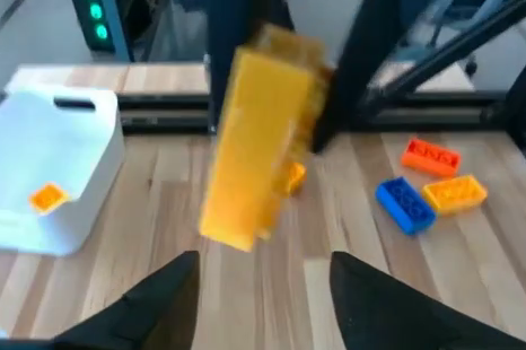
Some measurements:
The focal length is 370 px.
Prompt: Would shifting the gripper to the right, as the camera sees it, shrink its sideways misalignment with the orange block @ x=427, y=157?
Response: yes

Prompt: If the orange block @ x=427, y=157 slid sideways at a constant speed, which way, right or left, would get it out of the photo sooner?
Response: right

Prompt: Scanning the photo from its left edge to its right, does the centre come after or before the tiny blue block @ x=399, y=198?
Response: before

Prompt: To bring the tiny blue block @ x=399, y=198 and the gripper together by moving only the gripper, which way should it go in the camera view: left or right?
Response: right

